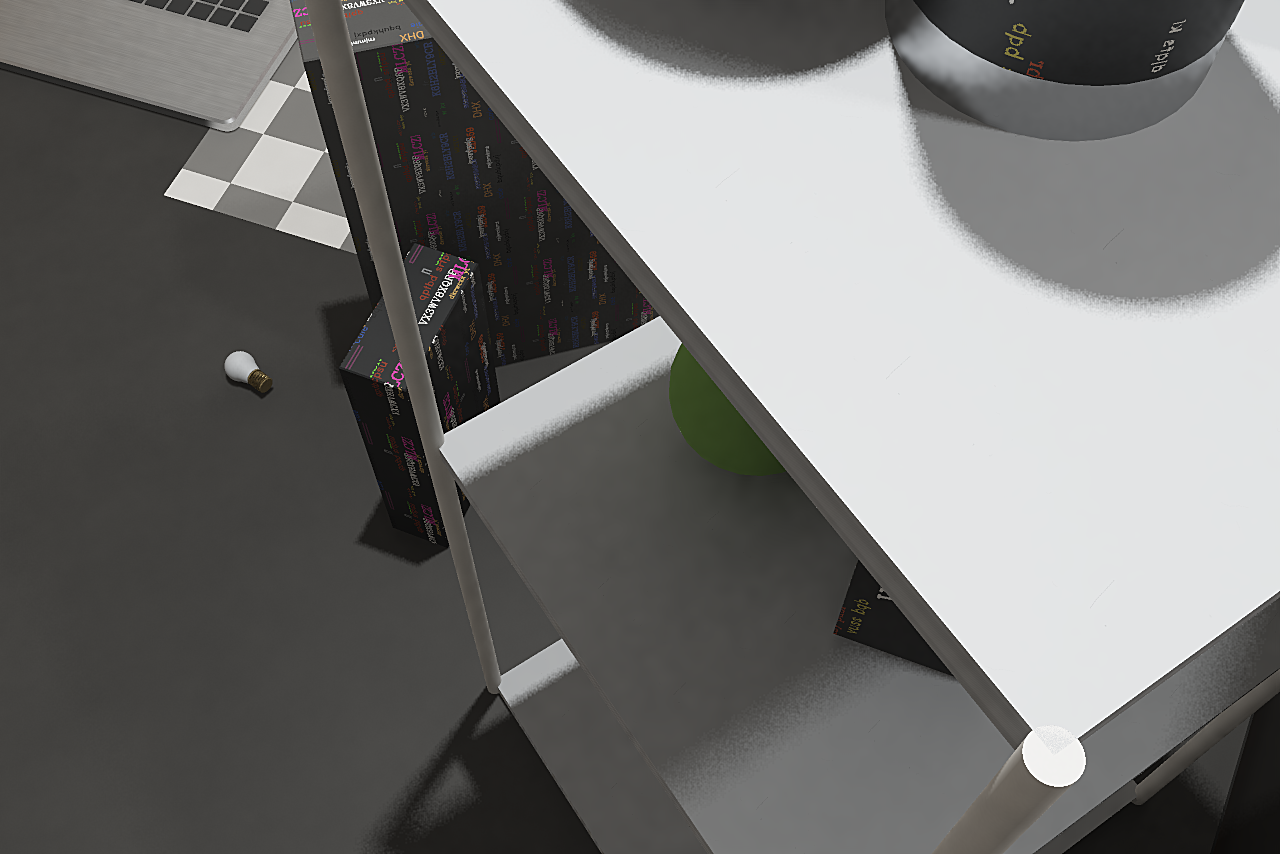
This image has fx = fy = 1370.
The z-distance from the camera to the point at (139,2) is 108.7 cm.
By my estimate, the bulb at (247,371) is 90.9 cm from the camera.
The 3D distance between the point at (589,293) and the bulb at (247,371) comes to 23.4 cm.
